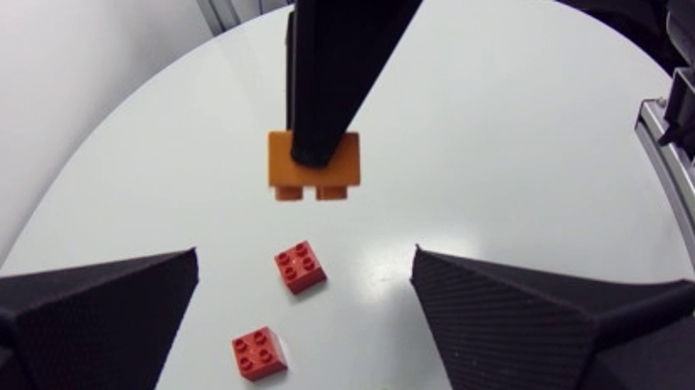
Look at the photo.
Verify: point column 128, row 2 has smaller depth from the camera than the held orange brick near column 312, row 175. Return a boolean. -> false
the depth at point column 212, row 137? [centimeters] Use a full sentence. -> The distance from the camera to point column 212, row 137 comes out to 49.1cm.
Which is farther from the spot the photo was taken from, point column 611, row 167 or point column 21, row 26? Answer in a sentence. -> Of point column 611, row 167 and point column 21, row 26, the one with the larger depth is point column 21, row 26.
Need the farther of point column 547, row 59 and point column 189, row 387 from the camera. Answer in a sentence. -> Comparing point column 189, row 387 and point column 547, row 59, the more distant object is point column 547, row 59.
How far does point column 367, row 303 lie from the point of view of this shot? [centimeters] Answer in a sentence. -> Along the camera's viewing axis, point column 367, row 303 is 28.5cm out.
